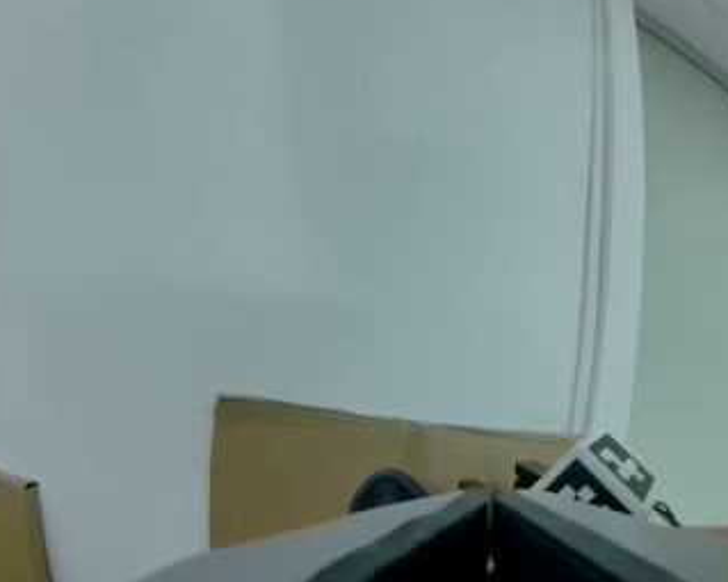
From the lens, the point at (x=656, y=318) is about 692 mm away.
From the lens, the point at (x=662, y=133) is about 804 mm away.
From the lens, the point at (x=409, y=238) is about 549 mm away.
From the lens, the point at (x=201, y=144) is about 571 mm away.
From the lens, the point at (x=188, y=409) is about 500 mm away.
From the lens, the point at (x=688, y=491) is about 601 mm away.
